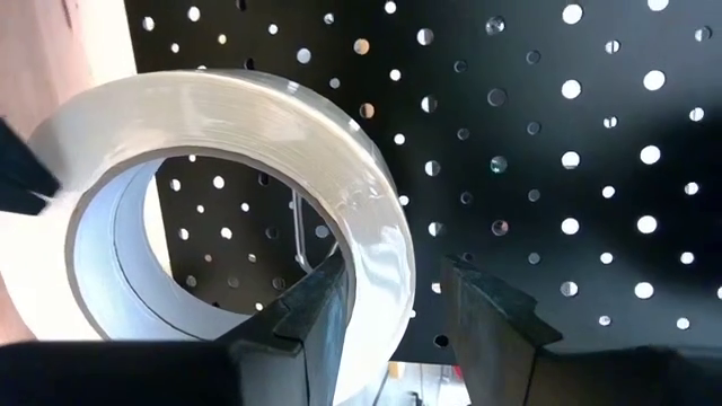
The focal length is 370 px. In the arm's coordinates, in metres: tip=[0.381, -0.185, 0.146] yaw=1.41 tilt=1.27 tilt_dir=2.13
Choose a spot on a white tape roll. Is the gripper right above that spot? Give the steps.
White tape roll: at (91, 288)
Going straight down, the gripper lands at: (399, 266)
Error right in the image ≈ -0.032 m
Error up in the image ≈ -0.006 m
Image right, in the arm's axes = (cos(yaw), sin(yaw)) = (cos(1.41), sin(1.41)) = (0.160, 0.987)
Image up, in the arm's axes = (-sin(yaw), cos(yaw)) = (-0.987, 0.160)
Move = error right · image right + error up · image up = -0.032 · (0.160, 0.987) + (-0.006) · (-0.987, 0.160) = (0.001, -0.033) m
Target = tip + move = (0.381, -0.185) + (0.001, -0.033) = (0.382, -0.218) m
Length of the move = √(0.001² + (-0.033)²) = 0.033 m
Lined up (within 0.02 m)? 0.033 ≥ 0.02, so no
